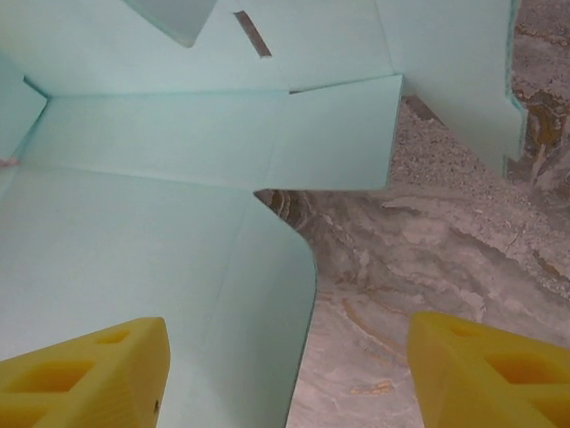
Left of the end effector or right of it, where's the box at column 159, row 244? Left
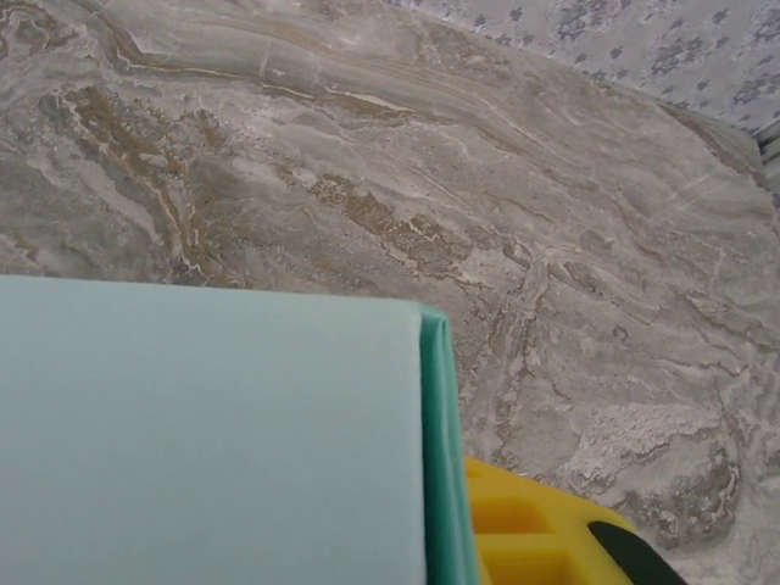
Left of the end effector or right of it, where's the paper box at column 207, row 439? Left
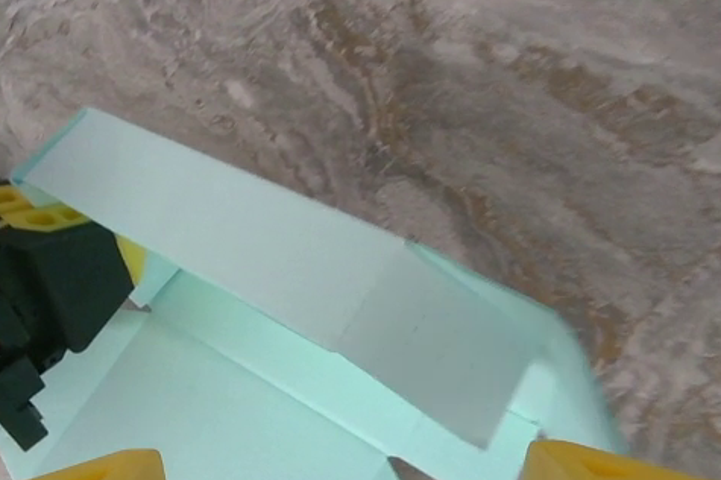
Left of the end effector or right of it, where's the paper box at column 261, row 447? Left
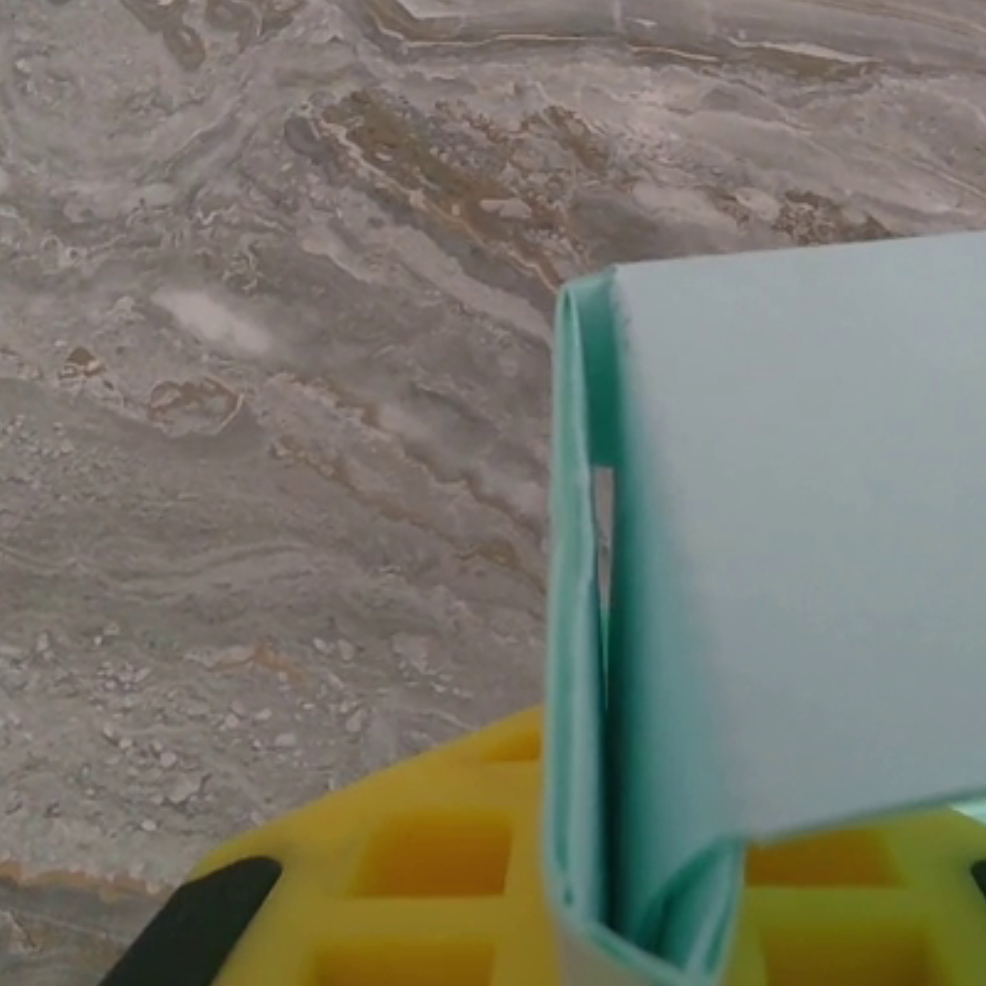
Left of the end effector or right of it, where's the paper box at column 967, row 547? Right
